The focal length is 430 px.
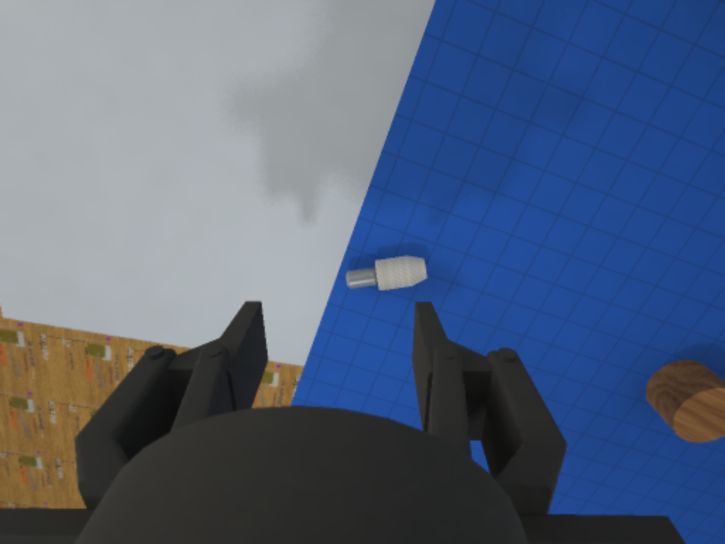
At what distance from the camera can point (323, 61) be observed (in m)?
0.169

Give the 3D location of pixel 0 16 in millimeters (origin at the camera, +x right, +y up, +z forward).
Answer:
(-137, 97, 163)

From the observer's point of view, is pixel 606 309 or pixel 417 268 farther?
pixel 606 309

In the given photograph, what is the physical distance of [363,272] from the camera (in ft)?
0.634

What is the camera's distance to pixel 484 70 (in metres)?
0.169

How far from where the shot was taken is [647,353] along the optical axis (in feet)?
0.723

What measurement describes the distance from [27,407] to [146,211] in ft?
4.745

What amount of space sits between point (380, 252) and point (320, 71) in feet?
0.263

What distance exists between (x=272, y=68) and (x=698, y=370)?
0.244 metres

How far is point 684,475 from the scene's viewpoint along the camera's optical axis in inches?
10.00

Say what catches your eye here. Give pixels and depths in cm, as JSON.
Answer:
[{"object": "plug", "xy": [388, 274], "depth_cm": 18.9}, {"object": "cylinder", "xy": [688, 400], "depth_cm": 20.4}]

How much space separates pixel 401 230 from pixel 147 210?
114 millimetres

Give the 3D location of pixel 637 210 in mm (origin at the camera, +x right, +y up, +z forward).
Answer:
(122, 27, 191)

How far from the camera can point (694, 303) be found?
0.209m

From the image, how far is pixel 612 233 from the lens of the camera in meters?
0.195

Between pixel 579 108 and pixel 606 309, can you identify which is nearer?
pixel 579 108

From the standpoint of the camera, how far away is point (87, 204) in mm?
192

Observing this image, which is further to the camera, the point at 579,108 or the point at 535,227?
the point at 535,227
